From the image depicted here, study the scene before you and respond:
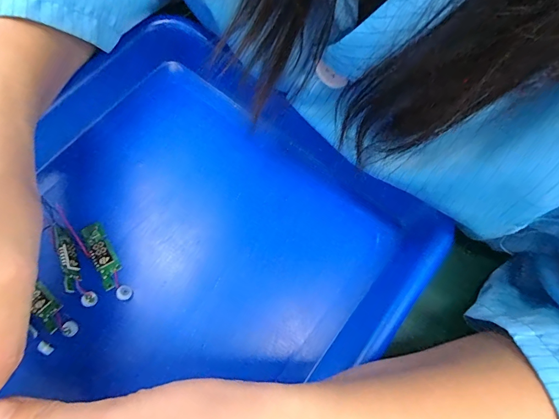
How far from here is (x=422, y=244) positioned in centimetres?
21.2

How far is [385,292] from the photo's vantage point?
0.683ft

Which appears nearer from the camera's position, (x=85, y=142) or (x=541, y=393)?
(x=541, y=393)

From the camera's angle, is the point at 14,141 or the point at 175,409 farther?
the point at 14,141

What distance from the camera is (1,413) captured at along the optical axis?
12.4 centimetres

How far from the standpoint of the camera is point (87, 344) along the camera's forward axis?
0.193m

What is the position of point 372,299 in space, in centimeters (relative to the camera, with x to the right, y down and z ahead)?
(5.4, 5.3, 21.2)

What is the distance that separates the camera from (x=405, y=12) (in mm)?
134

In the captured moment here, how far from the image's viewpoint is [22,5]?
0.165 meters

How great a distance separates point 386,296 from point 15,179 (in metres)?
0.186

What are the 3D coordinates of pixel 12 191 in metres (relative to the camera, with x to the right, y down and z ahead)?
(-0.098, -0.007, 0.128)

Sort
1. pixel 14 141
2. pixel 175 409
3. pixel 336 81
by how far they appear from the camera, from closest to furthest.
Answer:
pixel 175 409, pixel 14 141, pixel 336 81

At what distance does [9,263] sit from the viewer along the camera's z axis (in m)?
0.121

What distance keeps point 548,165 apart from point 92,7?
230mm

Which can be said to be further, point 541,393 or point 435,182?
point 435,182

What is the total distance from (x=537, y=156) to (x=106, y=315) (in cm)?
22.2

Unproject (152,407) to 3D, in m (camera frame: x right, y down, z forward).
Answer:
(-0.042, 0.065, 0.117)

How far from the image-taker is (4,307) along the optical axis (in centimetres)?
12.1

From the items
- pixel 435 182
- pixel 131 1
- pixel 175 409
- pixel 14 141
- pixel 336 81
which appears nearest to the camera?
pixel 175 409

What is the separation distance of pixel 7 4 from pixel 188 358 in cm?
20.4

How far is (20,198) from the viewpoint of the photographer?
5.17 inches

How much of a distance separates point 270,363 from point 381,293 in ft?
0.250
